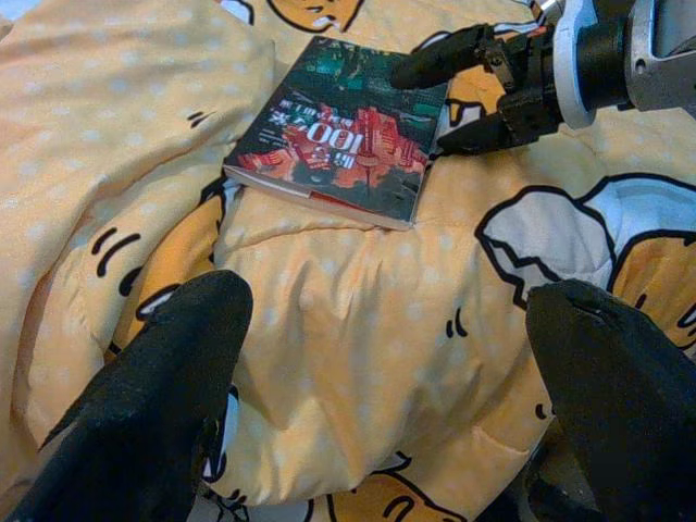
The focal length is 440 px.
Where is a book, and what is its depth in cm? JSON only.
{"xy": [338, 131], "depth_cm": 34.2}
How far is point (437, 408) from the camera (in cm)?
32.7
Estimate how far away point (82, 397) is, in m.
0.061
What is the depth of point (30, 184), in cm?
27.0
